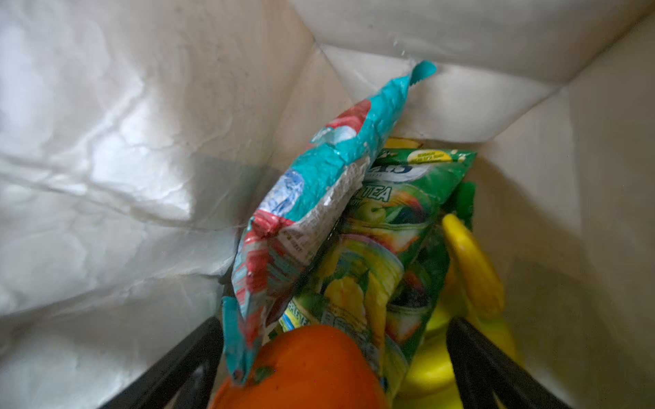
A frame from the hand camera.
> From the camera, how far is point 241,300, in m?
approximately 0.08 meters
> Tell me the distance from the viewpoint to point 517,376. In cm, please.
approximately 6 centimeters
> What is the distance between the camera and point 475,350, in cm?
approximately 8 centimeters
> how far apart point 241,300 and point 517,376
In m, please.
approximately 0.09 meters
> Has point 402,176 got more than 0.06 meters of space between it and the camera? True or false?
true
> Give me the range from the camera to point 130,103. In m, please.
approximately 0.07 meters
